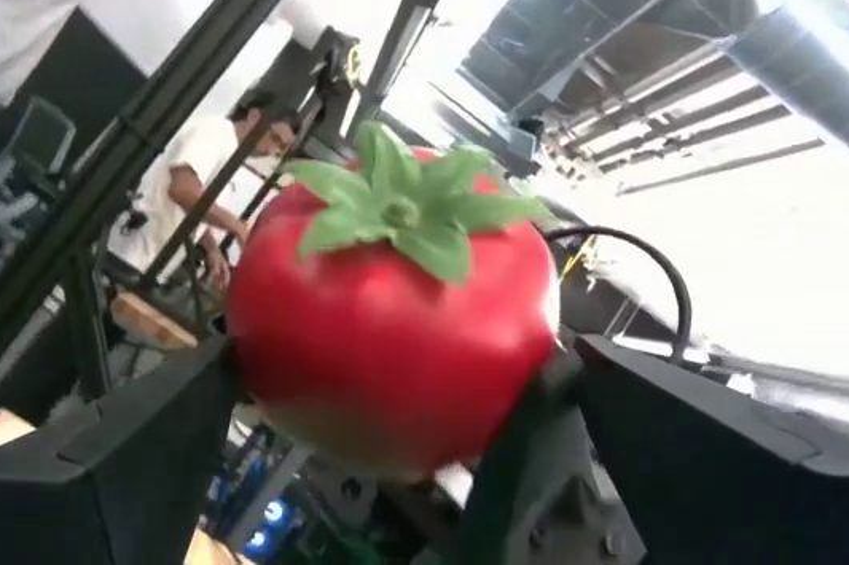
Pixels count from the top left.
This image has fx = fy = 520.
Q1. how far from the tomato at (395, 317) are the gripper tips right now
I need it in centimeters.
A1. 2.7 cm.

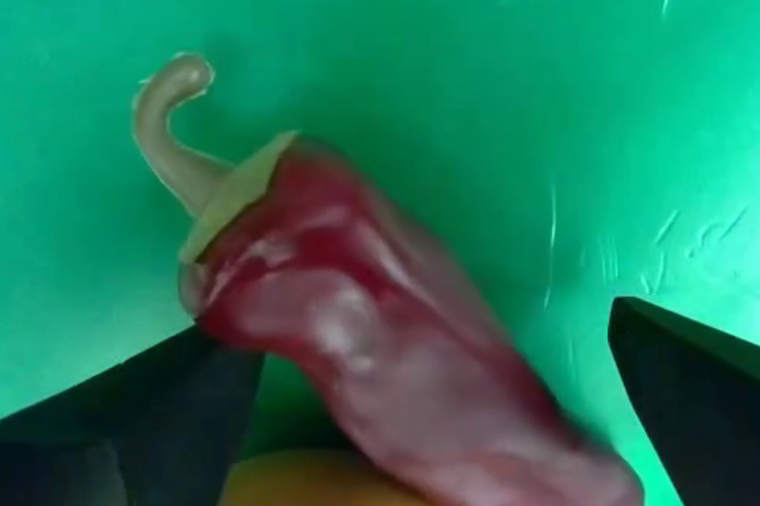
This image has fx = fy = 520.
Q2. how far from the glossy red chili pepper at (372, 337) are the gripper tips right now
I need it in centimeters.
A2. 3.5 cm.

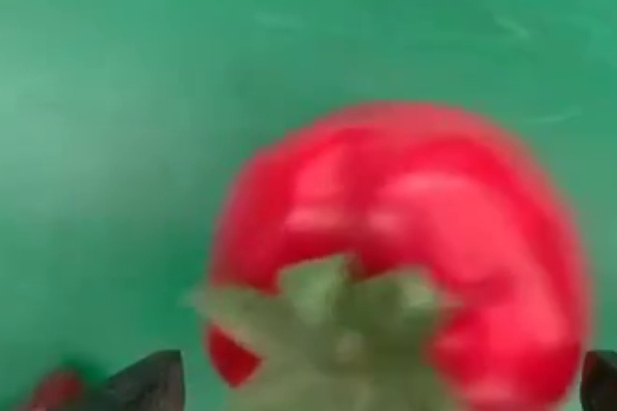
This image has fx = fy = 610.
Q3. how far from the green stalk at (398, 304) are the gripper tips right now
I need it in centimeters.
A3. 2.4 cm.

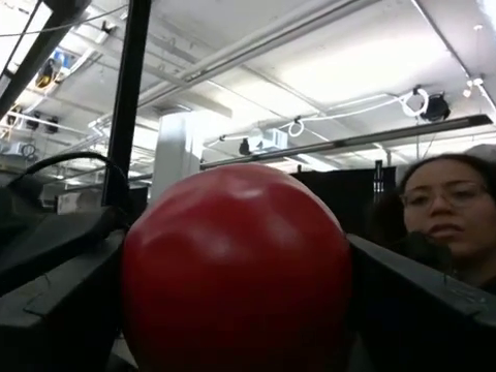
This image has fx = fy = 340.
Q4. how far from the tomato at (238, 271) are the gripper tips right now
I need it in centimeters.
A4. 3.2 cm.

